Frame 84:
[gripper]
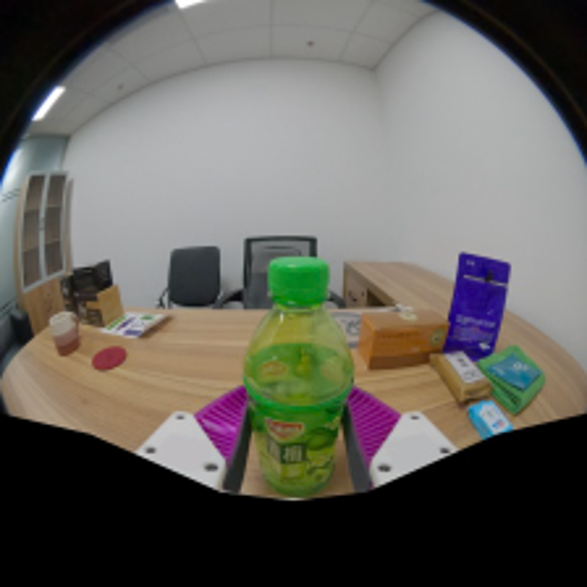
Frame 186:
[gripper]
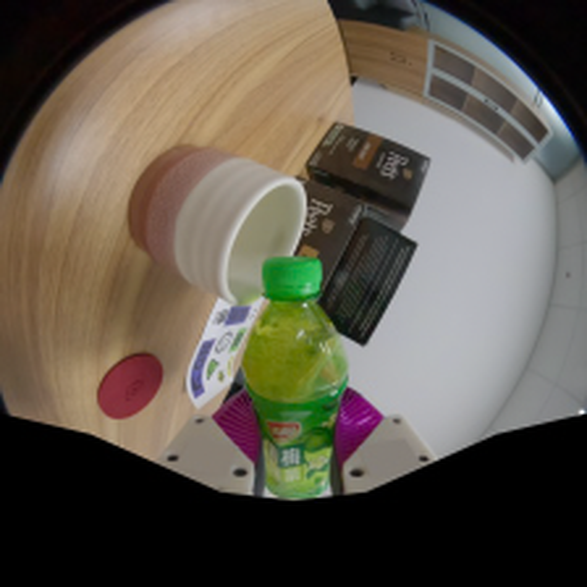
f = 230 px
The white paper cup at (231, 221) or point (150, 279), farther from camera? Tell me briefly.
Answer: It would be point (150, 279).
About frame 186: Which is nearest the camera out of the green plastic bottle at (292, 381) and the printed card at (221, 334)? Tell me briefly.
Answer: I'd say the green plastic bottle.
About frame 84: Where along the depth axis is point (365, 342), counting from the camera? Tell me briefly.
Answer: Depth: 14.0 inches.
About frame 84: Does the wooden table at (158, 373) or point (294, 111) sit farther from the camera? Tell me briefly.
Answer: The farther one is point (294, 111).
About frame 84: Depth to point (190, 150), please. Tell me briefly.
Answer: Maybe 53.0 inches.
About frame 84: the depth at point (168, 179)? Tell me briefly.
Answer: Approximately 55.2 inches.
